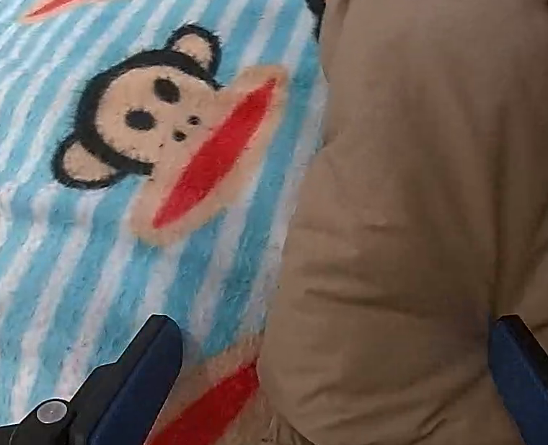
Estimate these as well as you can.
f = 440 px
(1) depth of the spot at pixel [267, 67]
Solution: Roughly 157 millimetres.
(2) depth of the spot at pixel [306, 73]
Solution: Roughly 158 millimetres.
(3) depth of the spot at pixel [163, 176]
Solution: Roughly 136 millimetres.
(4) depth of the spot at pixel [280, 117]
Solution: Roughly 150 millimetres.
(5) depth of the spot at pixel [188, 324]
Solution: Roughly 119 millimetres.
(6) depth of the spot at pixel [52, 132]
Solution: Roughly 137 millimetres.
